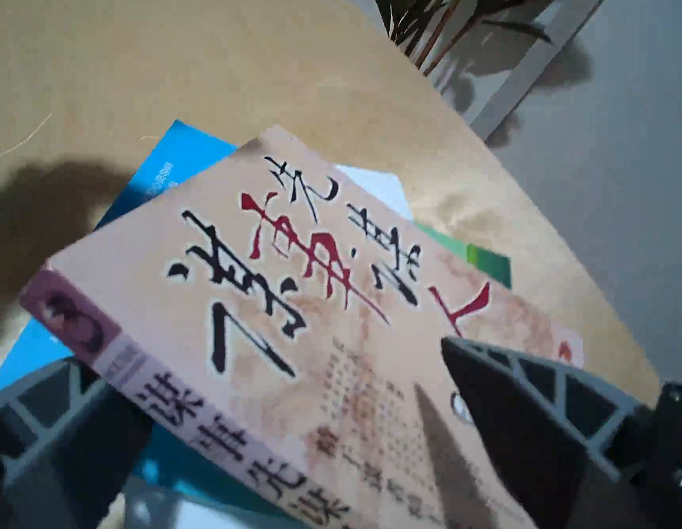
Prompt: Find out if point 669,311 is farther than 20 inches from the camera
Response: Yes

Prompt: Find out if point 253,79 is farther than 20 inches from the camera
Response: No

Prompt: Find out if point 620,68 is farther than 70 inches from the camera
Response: No

